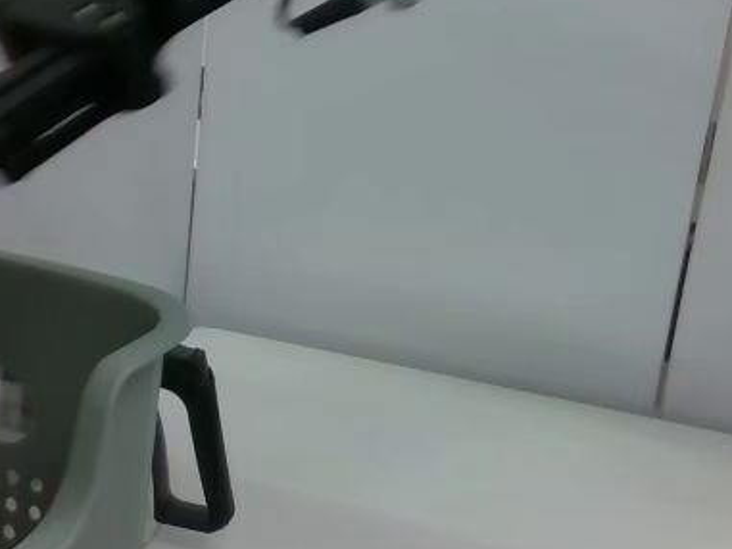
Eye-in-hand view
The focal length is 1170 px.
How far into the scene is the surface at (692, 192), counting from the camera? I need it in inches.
33.9 in, roughly.
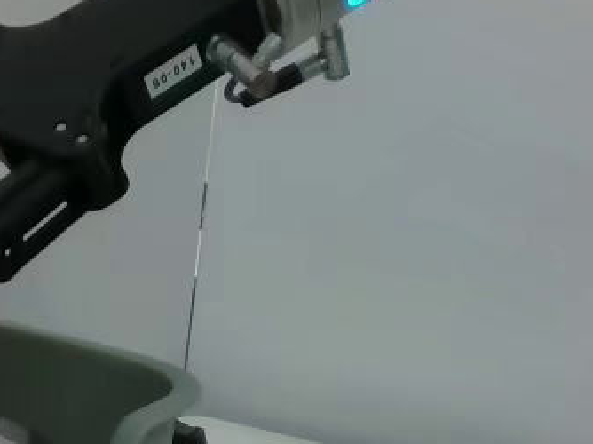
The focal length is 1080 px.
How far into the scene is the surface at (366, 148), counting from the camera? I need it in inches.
37.0 in, roughly.
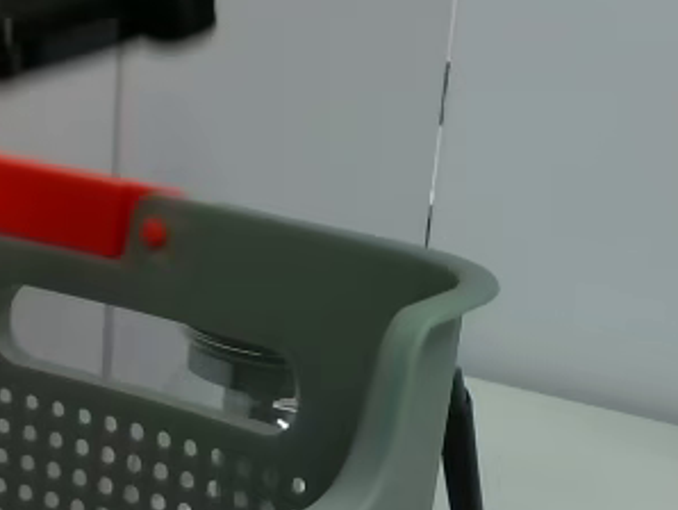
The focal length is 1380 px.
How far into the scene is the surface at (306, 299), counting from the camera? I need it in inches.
15.4 in, roughly.
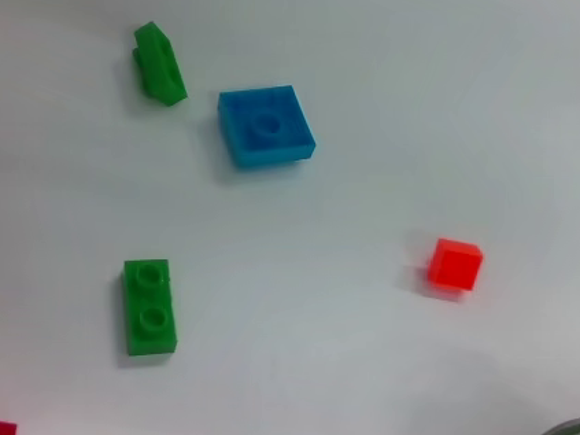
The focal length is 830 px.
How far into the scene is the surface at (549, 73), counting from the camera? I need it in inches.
15.8 in, roughly.
